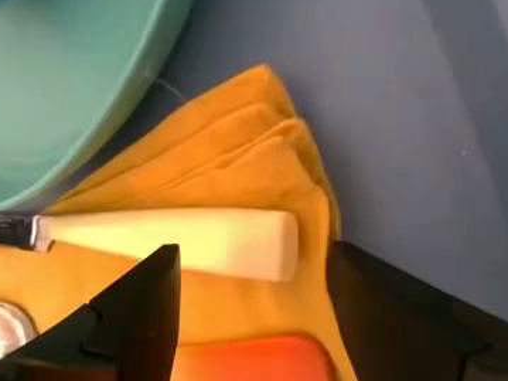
Q: What three-part shift, in the hand's frame, reaches the napkin located at [229, 153] in metres?
A: 0.004 left, 0.017 up, 0.030 forward
Q: How much more must the gripper move forward for its fingers to be level with the cream-handled knife in metres? Number only.
A: 0.012
Q: How far does the cream-handled knife sit to either side of the jaws in metres?
A: 0.002 left
